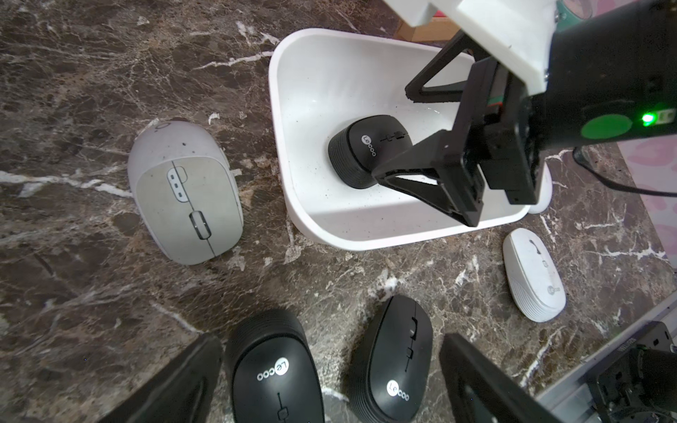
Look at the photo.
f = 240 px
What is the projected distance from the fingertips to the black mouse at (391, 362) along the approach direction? 0.052 meters
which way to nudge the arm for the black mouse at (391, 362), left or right Right
